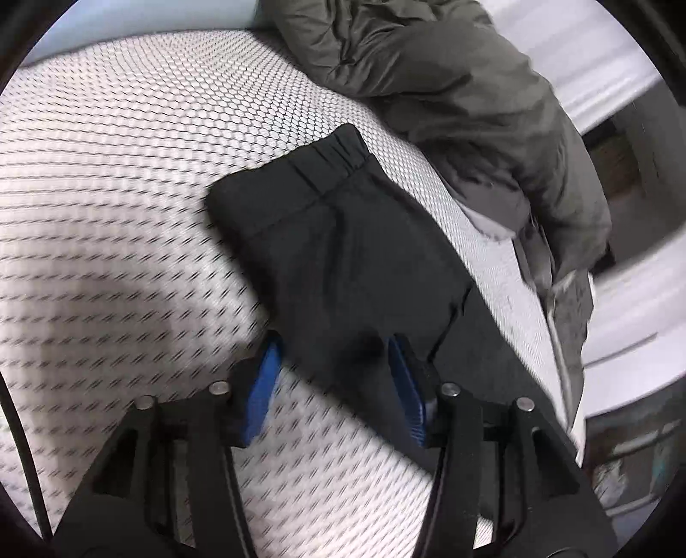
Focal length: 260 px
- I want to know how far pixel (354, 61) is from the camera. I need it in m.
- Approximately 0.261 m.
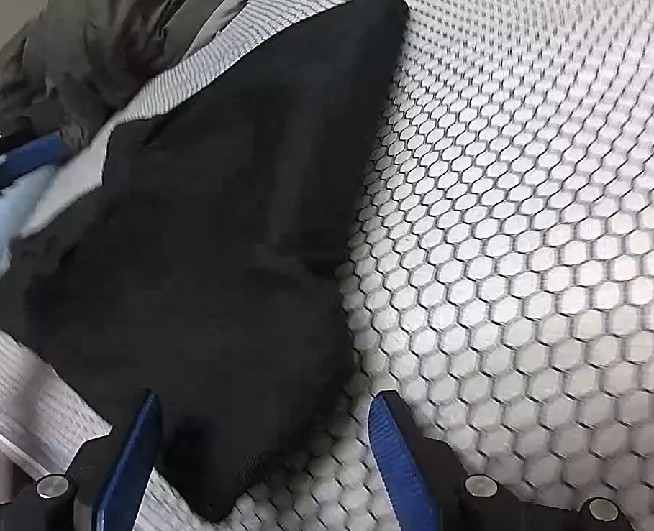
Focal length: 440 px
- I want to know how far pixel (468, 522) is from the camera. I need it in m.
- Approximately 0.067 m.
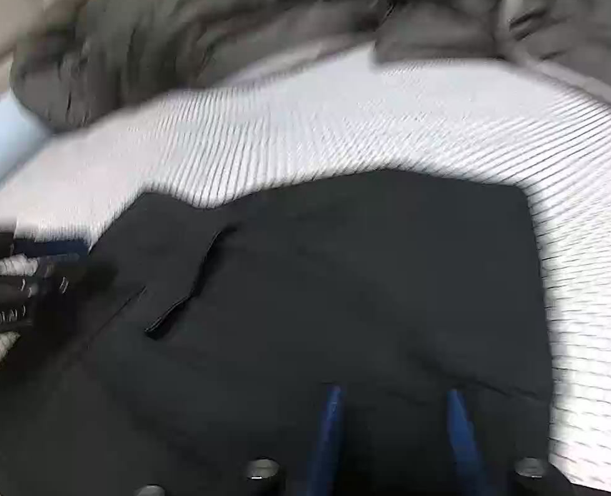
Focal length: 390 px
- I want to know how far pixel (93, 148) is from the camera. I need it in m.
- Approximately 0.533 m.
